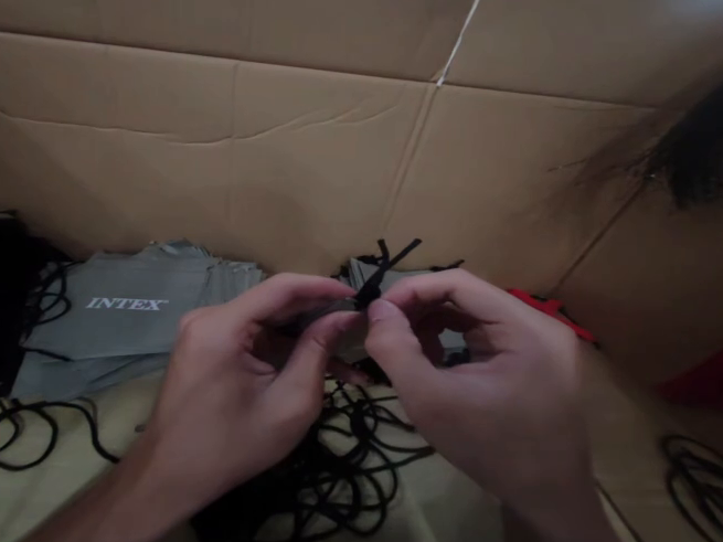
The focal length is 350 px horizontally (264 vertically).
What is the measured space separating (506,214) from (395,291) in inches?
19.36

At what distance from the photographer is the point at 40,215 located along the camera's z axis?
0.449 meters

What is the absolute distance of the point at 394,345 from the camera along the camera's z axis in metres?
0.169

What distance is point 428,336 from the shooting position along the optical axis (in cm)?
22.9

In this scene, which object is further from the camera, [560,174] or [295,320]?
[560,174]

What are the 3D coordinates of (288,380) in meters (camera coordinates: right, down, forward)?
(-0.034, 0.063, 0.166)

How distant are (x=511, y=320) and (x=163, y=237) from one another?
0.530 meters

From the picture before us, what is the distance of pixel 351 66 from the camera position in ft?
1.232

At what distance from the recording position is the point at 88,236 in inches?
19.38

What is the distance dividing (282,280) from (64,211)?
1.674 feet

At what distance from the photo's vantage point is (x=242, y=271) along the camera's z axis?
527 millimetres

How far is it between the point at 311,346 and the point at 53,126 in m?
0.501

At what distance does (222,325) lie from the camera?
0.480 ft

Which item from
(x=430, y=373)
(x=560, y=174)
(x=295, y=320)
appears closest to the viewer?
(x=430, y=373)

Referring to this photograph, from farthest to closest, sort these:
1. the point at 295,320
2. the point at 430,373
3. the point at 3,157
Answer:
the point at 3,157 → the point at 295,320 → the point at 430,373

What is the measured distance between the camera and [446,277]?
18.2 cm

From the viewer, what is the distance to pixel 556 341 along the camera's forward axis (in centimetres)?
16.2

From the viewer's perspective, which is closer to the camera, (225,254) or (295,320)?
(295,320)

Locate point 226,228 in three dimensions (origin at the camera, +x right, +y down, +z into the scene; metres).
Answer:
(-0.217, -0.089, 0.527)

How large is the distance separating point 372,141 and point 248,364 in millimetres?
422

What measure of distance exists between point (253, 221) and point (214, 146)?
0.163 meters

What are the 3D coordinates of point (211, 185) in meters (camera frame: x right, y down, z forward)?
(-0.220, -0.163, 0.464)
